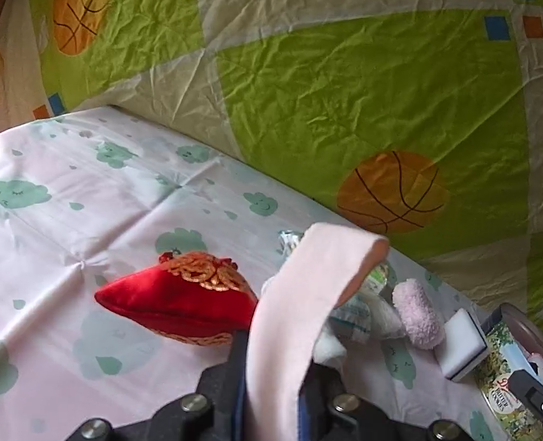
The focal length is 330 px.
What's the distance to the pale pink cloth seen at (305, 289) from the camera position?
About 101 millimeters from the camera.
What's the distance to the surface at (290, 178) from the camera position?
About 458 millimeters from the camera.
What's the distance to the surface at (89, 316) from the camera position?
About 156 millimeters from the camera.
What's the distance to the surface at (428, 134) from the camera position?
About 385 millimeters from the camera.
